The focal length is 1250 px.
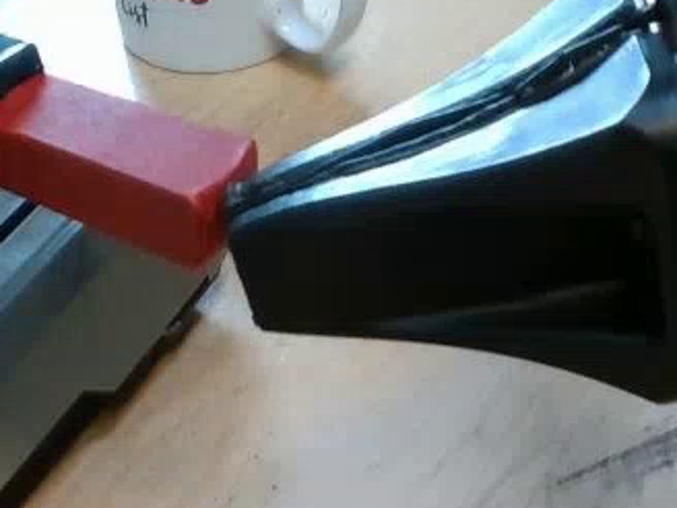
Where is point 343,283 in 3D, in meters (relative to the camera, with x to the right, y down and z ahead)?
(0.001, 0.005, 0.191)

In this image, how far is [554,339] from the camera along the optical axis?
0.19m

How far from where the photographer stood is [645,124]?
0.17 m

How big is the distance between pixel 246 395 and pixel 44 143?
170 mm

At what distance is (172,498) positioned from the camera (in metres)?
0.35

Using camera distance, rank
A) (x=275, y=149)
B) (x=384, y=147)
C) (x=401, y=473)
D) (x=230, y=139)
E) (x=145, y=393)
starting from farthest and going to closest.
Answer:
(x=275, y=149) > (x=145, y=393) > (x=401, y=473) > (x=230, y=139) > (x=384, y=147)

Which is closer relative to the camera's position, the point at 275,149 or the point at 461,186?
the point at 461,186

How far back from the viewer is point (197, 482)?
0.35m

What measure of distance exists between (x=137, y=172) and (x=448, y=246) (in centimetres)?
5.9

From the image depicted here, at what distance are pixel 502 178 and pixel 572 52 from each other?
29mm

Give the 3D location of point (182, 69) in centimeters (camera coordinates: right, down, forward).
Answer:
(-6.4, -7.6, 52.1)

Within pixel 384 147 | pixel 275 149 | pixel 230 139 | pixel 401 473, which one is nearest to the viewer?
pixel 384 147

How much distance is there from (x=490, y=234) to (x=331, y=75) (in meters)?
0.35

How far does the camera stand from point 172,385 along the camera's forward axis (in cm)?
38.2

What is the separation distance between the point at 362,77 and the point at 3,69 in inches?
11.56

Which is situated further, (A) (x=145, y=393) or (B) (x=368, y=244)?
(A) (x=145, y=393)

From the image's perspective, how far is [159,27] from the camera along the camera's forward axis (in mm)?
512

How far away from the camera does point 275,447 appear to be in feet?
1.18

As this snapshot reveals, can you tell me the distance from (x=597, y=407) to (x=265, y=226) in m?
0.21

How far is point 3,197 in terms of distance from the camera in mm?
362

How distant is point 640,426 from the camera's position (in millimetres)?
363

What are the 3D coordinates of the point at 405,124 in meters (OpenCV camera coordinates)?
(0.011, -0.020, 0.200)

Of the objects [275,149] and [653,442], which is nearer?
[653,442]
